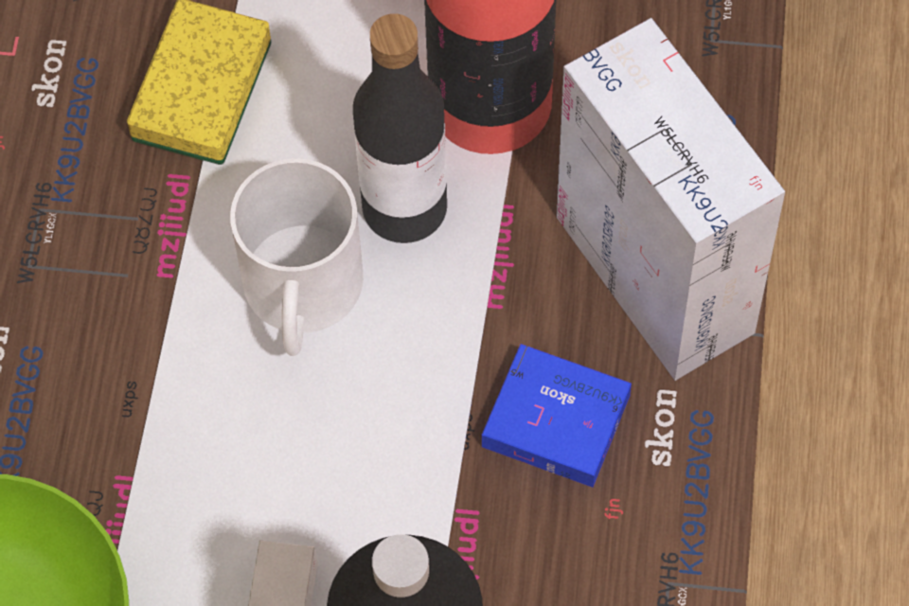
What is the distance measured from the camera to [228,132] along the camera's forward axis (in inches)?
73.53

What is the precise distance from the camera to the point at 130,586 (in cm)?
174.7

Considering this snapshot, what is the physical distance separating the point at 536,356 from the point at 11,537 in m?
0.367

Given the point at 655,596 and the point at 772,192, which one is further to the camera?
the point at 655,596

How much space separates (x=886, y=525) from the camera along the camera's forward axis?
246.2 cm

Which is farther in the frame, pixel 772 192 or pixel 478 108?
pixel 478 108

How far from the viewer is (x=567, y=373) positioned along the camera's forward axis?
1.786 m

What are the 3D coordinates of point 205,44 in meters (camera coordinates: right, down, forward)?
(-0.177, -0.184, 1.891)

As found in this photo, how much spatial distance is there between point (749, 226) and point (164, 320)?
1.407ft

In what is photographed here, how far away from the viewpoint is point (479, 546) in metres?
1.759

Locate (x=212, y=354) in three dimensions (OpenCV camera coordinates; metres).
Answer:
(-0.165, 0.035, 1.818)

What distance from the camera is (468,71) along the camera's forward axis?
1.782 metres

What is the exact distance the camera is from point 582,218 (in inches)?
71.08

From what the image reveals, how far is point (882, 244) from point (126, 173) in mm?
958

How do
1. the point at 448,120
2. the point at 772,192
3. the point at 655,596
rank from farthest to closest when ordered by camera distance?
the point at 448,120, the point at 655,596, the point at 772,192

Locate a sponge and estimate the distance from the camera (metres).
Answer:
(200, 81), 1.878 metres

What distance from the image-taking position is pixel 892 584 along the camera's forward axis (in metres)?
2.438

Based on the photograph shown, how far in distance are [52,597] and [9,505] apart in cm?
6.7
